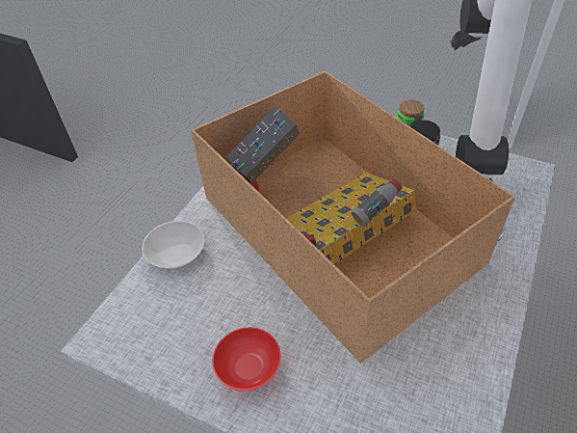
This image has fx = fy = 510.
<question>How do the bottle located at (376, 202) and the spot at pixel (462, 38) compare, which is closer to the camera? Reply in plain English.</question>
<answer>Pretty sure it's the bottle located at (376, 202).</answer>
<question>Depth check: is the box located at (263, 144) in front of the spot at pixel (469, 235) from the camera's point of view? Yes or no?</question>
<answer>no</answer>
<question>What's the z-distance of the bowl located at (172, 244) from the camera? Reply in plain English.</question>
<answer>Approximately 48.8 inches.</answer>
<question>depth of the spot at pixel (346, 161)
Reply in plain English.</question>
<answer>Its depth is about 56.1 inches.</answer>
